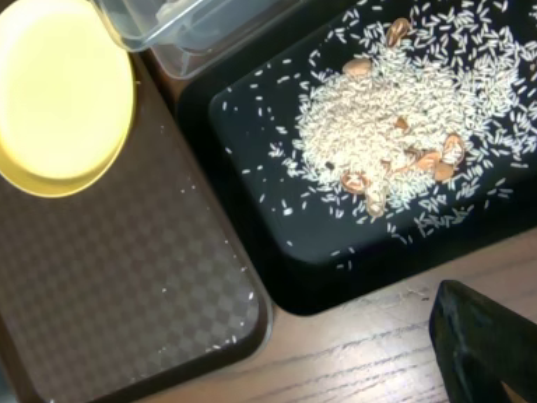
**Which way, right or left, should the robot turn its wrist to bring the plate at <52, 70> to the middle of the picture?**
left

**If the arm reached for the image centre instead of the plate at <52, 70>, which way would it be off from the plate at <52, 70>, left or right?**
right

